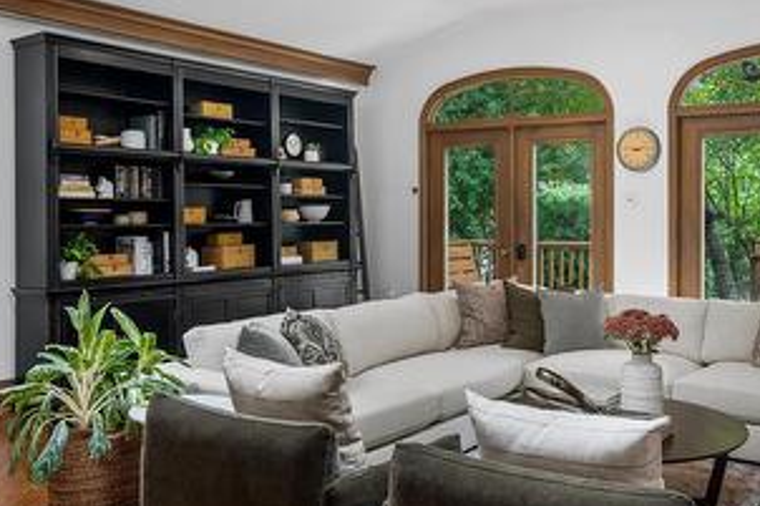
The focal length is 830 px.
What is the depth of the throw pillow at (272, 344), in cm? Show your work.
Edge pixels: (235, 346), (302, 363)
Real size ≈ 29.1 cm
Size in pixels = √((302 - 235)² + (363 - 346)²) = 69 px
Depth = focal length · real size / size in pixels = 830 · 29.1 / 69 = 350.0 cm
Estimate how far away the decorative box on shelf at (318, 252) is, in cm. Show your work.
Edge pixels: (298, 251), (339, 249)
Real size ≈ 35.3 cm
Size in pixels = √((339 - 298)² + (251 - 249)²) = 41 px
Depth = focal length · real size / size in pixels = 830 · 35.3 / 41 = 714.6 cm
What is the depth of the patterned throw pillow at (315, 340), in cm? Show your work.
Edge pixels: (288, 309), (326, 364)
Real size ≈ 31.6 cm
Size in pixels = √((326 - 288)² + (364 - 309)²) = 67 px
Depth = focal length · real size / size in pixels = 830 · 31.6 / 67 = 391.5 cm
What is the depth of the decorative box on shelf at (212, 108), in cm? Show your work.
Edge pixels: (190, 107), (234, 112)
Real size ≈ 32.6 cm
Size in pixels = √((234 - 190)² + (112 - 107)²) = 44 px
Depth = focal length · real size / size in pixels = 830 · 32.6 / 44 = 615.0 cm
